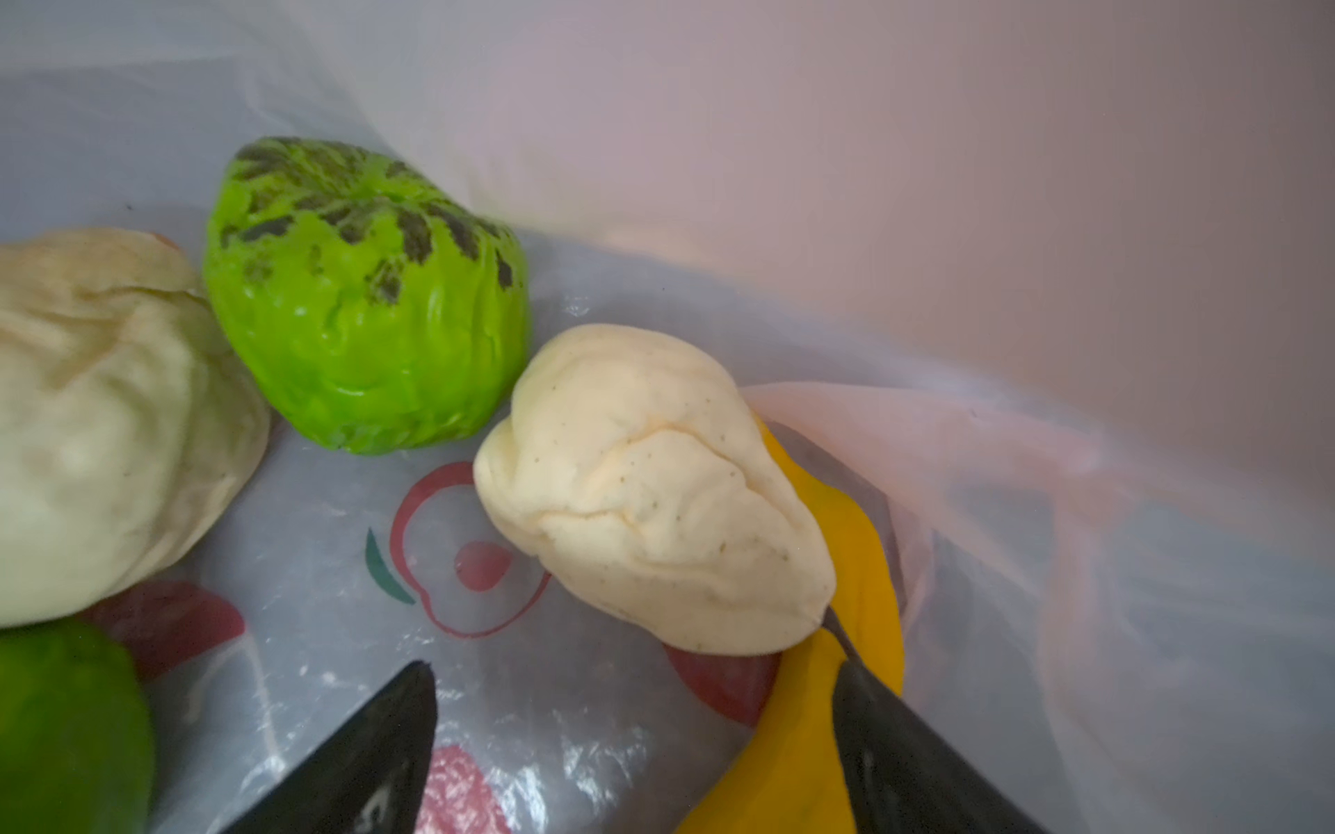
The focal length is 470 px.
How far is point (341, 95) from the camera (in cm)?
17.9
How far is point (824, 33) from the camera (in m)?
0.206
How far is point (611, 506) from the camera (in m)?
0.090
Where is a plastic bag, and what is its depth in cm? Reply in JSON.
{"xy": [1119, 589], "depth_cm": 15.4}
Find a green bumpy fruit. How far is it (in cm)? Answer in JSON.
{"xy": [368, 288], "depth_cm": 9.0}
